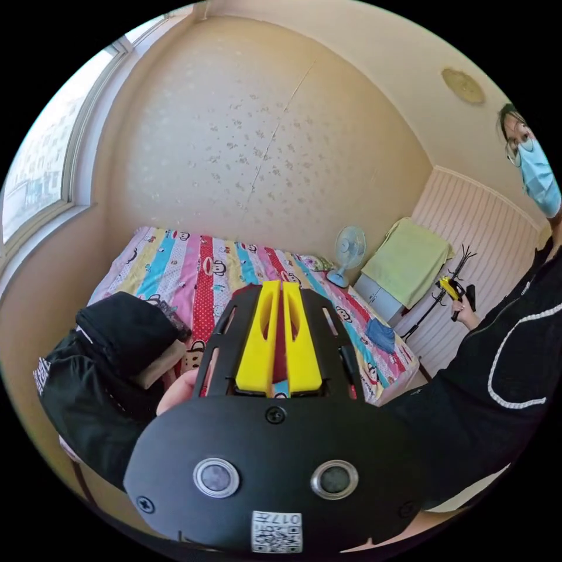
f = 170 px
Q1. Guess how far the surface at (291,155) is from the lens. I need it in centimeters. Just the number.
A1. 148.3

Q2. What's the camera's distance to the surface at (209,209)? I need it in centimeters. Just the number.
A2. 160.1

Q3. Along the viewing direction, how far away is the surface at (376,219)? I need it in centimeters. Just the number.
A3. 243.9

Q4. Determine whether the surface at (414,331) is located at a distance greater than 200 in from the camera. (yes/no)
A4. no

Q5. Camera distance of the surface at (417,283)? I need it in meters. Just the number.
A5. 2.245

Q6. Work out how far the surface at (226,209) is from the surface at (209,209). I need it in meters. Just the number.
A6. 0.198

